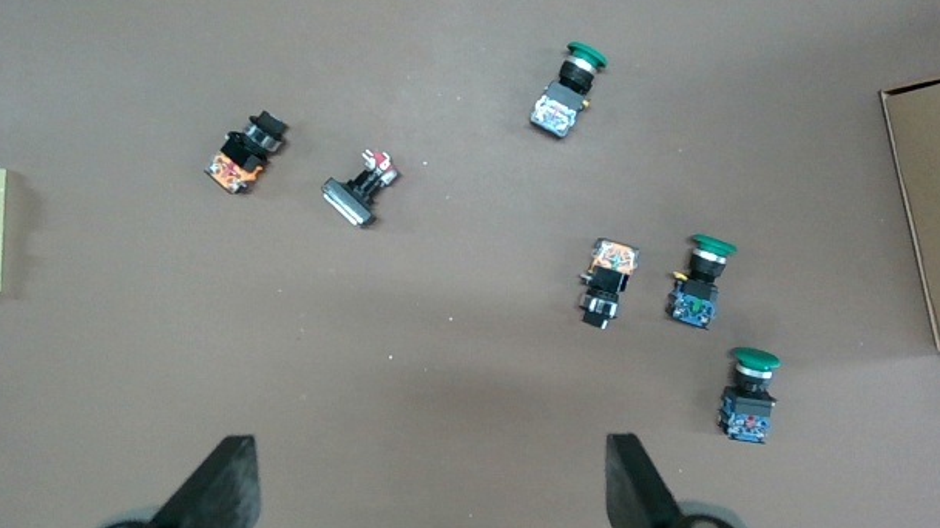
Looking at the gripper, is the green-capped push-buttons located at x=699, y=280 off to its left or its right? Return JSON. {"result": "right"}
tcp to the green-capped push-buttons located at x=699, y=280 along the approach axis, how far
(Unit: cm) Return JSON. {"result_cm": 36.1}
